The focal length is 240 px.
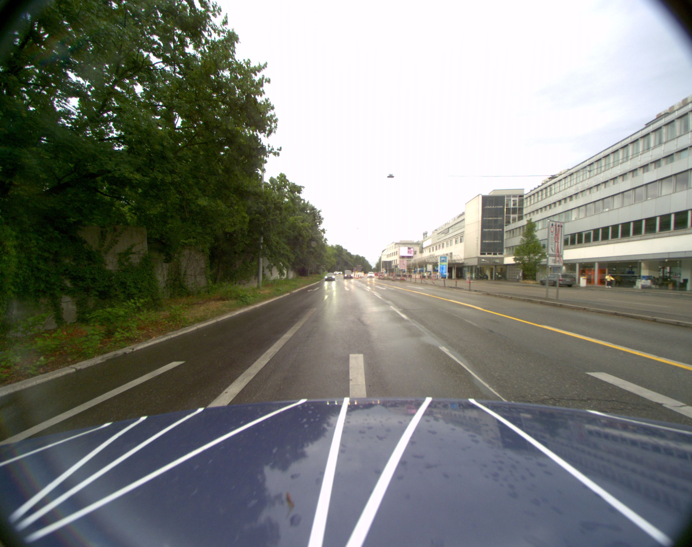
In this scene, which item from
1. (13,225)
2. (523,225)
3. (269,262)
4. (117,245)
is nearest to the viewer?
(13,225)

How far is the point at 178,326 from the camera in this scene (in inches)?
303

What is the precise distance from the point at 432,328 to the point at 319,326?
341cm

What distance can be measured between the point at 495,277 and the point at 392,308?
173 feet

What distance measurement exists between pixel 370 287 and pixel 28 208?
21.4 meters

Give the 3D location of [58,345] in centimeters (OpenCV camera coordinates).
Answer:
(-567, 136, 477)

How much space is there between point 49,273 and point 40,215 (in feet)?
5.29

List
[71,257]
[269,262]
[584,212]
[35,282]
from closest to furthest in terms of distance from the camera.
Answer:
[35,282] → [71,257] → [269,262] → [584,212]

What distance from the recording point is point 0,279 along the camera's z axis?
4.46 m

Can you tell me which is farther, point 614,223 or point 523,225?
point 523,225

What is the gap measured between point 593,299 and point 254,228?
20.9m

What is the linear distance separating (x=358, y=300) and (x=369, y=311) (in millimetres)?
4010

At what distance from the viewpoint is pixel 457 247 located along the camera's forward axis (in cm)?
6805

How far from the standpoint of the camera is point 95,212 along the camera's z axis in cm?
704

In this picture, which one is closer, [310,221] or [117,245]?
[117,245]

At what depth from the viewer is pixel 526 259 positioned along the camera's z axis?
37.9m

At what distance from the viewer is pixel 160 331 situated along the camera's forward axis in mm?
7148

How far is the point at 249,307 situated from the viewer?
11558 millimetres

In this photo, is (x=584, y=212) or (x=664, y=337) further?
(x=584, y=212)

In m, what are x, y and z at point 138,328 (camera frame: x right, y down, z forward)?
(-6.19, 1.56, 7.22)

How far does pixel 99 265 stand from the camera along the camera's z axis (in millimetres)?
7854

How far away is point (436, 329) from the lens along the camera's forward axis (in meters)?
6.89

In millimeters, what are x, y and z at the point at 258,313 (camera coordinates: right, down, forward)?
(-3885, 1633, 10588)
